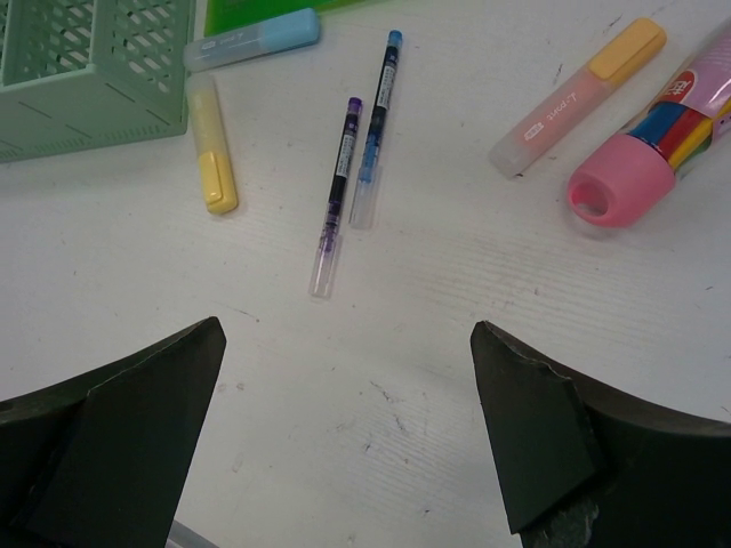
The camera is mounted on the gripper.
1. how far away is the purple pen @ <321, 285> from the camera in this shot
12.1 inches.
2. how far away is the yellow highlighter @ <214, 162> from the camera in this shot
13.1 inches.
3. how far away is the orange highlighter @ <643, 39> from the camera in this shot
10.0 inches.
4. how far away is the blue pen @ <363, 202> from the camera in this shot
11.9 inches.
